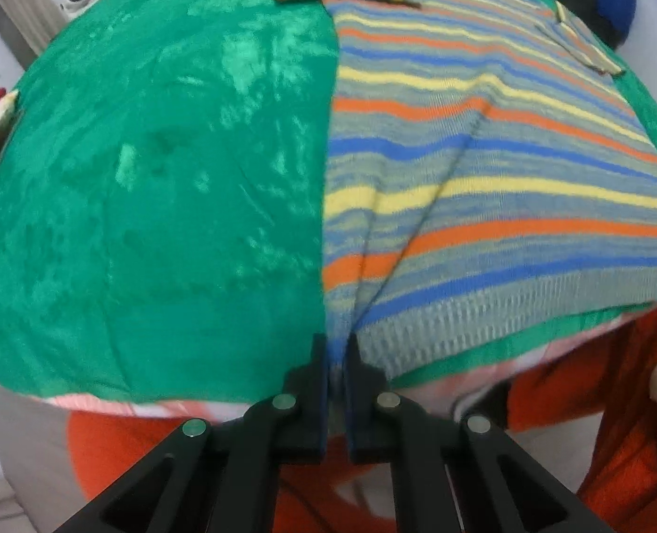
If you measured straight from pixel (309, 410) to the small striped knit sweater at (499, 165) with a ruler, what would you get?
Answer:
15.6 cm
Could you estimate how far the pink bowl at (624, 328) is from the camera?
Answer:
I can't spot any pink bowl.
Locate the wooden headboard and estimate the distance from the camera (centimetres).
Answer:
This photo doesn't show any wooden headboard.
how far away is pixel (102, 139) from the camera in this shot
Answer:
15.5 cm
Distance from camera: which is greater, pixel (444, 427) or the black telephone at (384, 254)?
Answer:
I'd need a view that shows the black telephone, and this one doesn't.
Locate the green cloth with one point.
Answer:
(169, 170)
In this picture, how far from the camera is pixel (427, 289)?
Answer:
12.5 cm
